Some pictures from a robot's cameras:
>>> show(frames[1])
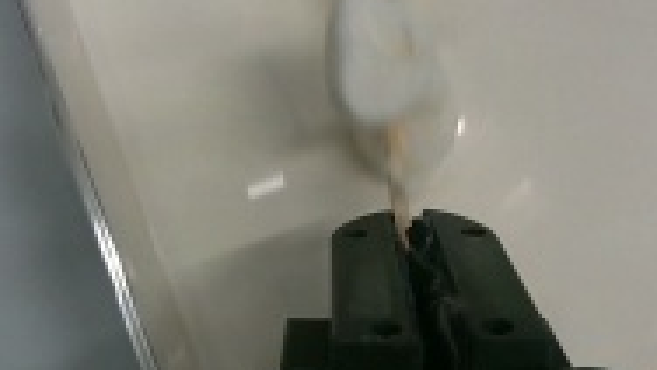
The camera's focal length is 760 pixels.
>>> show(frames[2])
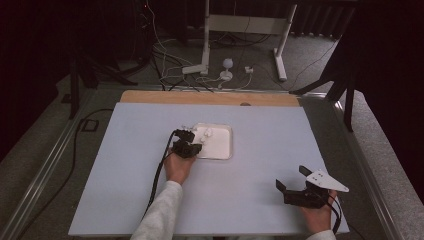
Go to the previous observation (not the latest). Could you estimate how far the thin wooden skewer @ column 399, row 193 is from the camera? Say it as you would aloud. thirteen centimetres
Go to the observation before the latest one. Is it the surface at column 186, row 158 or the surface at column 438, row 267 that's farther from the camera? the surface at column 186, row 158
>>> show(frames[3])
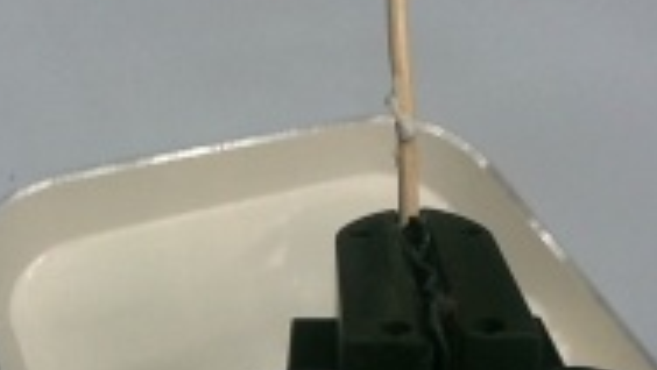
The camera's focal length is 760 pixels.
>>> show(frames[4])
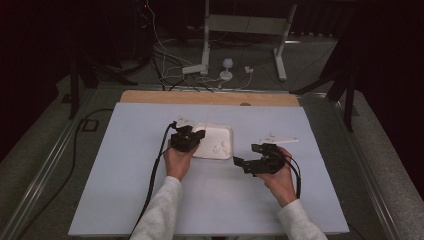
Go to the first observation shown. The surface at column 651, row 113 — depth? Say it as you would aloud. fifteen centimetres
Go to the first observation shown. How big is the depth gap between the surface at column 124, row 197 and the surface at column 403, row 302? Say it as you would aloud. four centimetres
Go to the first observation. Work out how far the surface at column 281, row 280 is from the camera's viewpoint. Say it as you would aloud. twelve centimetres
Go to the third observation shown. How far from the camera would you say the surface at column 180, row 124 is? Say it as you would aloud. twenty-five centimetres
